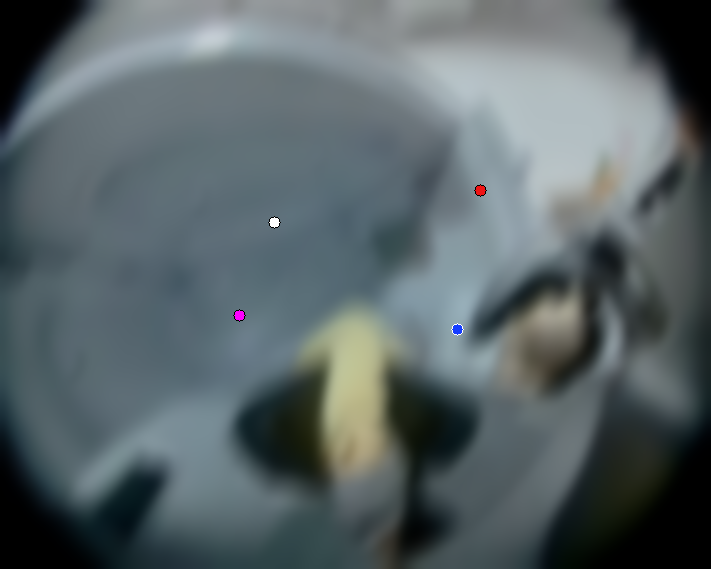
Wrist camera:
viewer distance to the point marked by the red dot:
4.7 in
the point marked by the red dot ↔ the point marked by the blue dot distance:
5.1 in
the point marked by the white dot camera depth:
8.9 in
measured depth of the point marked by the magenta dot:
9.0 in
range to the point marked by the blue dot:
5.5 in
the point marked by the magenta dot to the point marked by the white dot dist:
6.0 in
